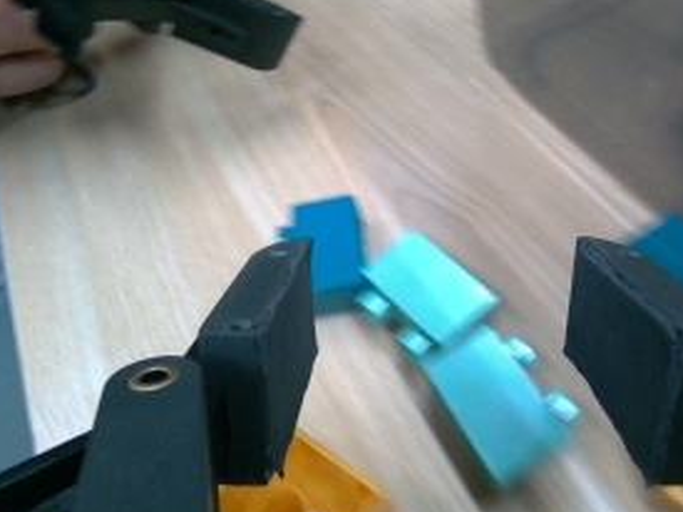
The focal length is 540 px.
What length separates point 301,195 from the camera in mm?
187

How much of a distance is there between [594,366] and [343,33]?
193mm

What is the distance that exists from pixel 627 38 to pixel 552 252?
0.103 meters

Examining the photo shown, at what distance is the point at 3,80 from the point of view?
0.235 metres

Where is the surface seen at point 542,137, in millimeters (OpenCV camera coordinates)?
(68, -40, 176)

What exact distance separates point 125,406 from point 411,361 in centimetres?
9.2

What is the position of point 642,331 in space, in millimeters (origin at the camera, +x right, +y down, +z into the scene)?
(42, 11, 72)

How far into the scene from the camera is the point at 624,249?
0.284 ft

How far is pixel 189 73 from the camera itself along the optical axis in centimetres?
24.2

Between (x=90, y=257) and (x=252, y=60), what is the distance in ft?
0.302

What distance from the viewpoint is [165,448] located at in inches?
2.26

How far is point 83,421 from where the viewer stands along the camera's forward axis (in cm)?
15.8

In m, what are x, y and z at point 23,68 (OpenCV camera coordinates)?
(-0.130, -0.078, 0.235)

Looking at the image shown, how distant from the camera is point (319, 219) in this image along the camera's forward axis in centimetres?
15.9

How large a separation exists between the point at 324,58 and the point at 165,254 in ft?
0.348

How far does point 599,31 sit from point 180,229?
0.569 ft

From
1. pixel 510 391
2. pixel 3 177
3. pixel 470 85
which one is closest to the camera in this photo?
pixel 510 391

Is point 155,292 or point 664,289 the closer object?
point 664,289

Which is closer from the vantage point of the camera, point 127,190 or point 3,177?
point 127,190

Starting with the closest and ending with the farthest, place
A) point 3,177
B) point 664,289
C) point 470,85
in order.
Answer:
1. point 664,289
2. point 470,85
3. point 3,177

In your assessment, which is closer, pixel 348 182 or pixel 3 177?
pixel 348 182

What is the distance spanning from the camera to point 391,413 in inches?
5.42

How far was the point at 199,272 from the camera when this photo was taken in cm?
17.8
